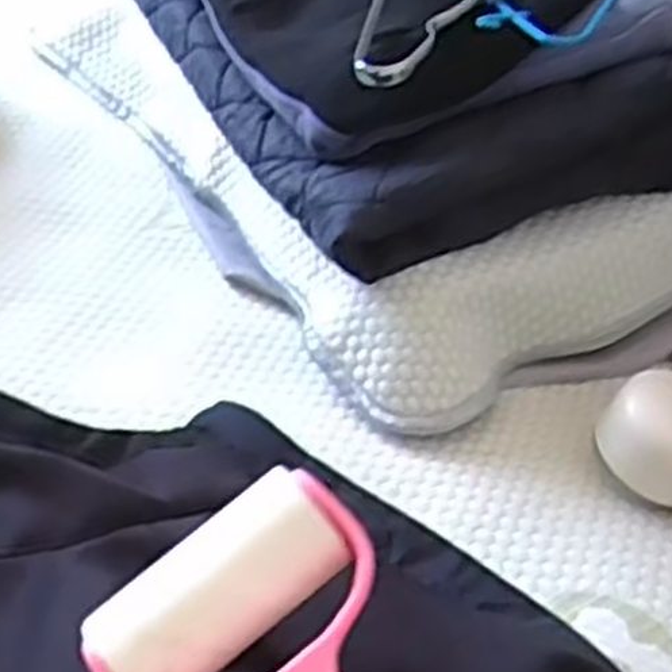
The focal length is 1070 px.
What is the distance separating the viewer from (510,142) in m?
0.697

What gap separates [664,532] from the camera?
635mm

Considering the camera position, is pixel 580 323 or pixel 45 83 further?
pixel 45 83

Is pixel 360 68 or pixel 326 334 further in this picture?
pixel 326 334

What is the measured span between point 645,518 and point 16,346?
1.397 ft

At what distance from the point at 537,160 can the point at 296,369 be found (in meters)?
0.211

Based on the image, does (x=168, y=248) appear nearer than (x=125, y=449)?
No

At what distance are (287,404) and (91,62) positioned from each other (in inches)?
18.63

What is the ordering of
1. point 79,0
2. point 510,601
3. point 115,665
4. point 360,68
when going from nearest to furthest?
point 115,665 < point 510,601 < point 360,68 < point 79,0

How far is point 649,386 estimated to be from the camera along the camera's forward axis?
25.11 inches

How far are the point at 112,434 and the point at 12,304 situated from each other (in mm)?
180

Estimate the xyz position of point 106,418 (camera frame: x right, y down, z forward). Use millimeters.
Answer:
(-144, 52, 671)

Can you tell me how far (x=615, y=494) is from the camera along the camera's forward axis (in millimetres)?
655

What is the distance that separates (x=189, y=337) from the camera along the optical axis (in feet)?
2.450

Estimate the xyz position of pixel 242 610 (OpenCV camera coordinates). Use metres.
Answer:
(-0.036, 0.106, 0.409)

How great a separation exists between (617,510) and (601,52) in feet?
0.940

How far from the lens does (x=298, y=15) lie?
31.12 inches

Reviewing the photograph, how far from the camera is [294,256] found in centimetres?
77.6

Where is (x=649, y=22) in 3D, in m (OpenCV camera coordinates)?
(0.202, -0.202, 0.704)

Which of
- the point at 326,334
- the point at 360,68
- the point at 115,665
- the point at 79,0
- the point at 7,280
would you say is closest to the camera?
the point at 115,665

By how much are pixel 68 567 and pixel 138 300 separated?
0.280m

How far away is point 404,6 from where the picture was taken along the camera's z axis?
2.544 ft

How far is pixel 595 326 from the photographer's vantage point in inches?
28.90
